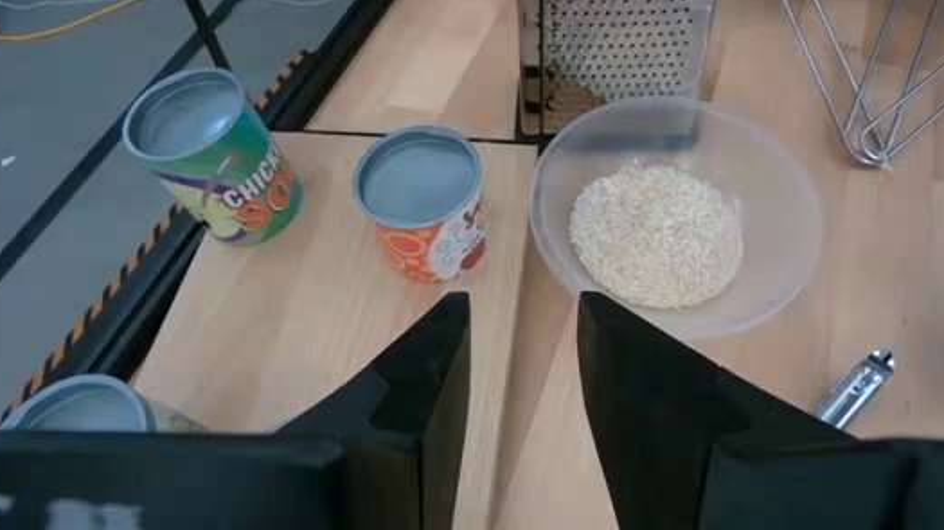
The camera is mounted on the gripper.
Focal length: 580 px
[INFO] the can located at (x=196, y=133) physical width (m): 0.06
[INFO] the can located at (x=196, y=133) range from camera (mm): 306
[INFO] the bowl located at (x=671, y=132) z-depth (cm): 38
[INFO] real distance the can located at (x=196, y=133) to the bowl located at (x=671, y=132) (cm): 28
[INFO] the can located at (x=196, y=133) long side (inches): 4
